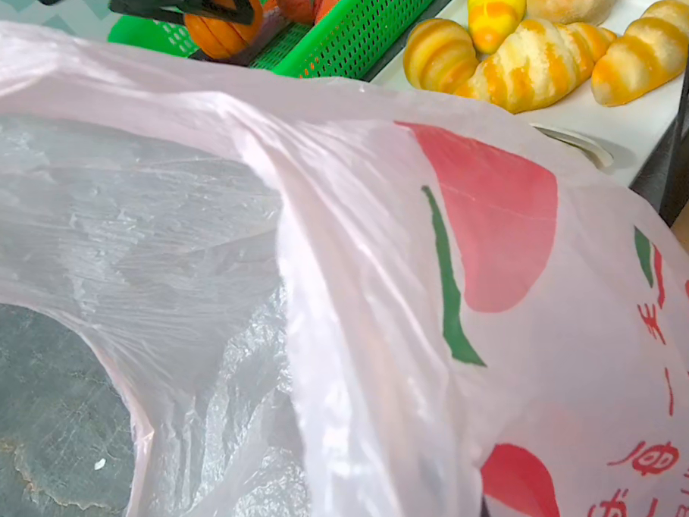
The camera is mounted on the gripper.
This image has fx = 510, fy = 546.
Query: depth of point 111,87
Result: 10.6 cm.
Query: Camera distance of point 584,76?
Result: 38.7 cm.
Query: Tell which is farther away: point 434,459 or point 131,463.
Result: Point 131,463.
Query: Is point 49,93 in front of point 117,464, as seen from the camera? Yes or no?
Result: Yes.
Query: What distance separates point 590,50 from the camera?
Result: 38.5 cm.
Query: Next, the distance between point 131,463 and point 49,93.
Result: 35.1 cm.
